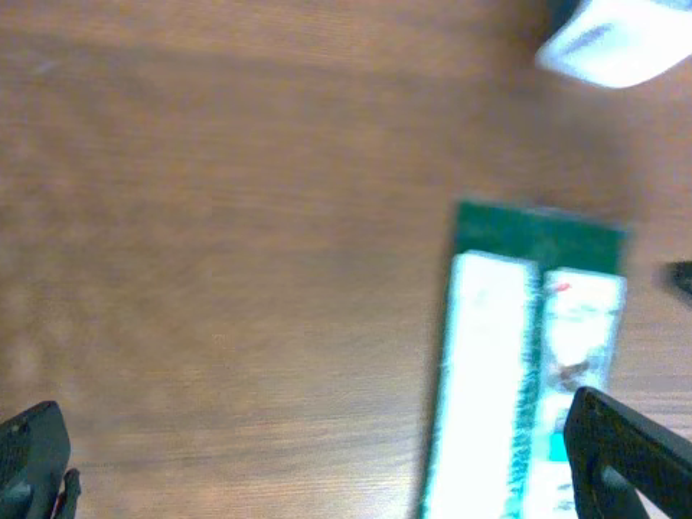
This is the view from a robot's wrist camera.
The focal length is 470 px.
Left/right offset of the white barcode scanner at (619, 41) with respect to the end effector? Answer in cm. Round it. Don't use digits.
twenty-two centimetres to the right
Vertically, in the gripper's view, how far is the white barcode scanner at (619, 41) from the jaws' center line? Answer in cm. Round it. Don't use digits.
seven centimetres up
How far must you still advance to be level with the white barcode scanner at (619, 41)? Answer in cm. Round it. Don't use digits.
twenty-eight centimetres
